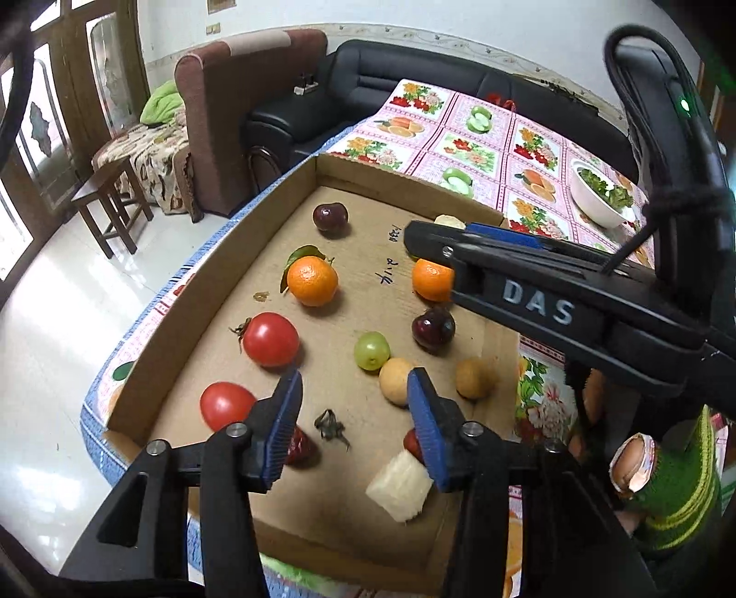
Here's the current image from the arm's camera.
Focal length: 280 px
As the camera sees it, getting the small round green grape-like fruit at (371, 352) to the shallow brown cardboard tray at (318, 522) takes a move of 1.2in to the left, 3.6in down and 1.6in back.
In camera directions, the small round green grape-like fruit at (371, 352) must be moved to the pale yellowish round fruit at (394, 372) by 0.5in to the right, 0.4in down and 0.4in back.
